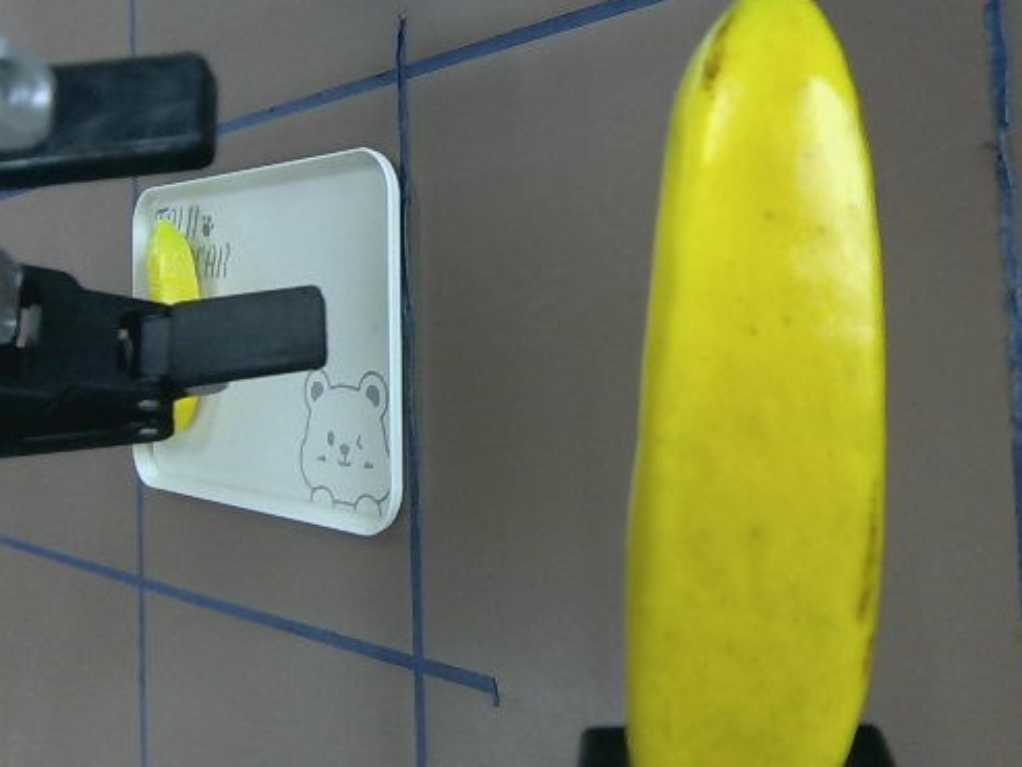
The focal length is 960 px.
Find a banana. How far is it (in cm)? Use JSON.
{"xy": [757, 481], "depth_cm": 12.4}
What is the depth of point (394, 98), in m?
0.663
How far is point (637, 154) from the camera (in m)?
0.528
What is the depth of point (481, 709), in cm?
59.6
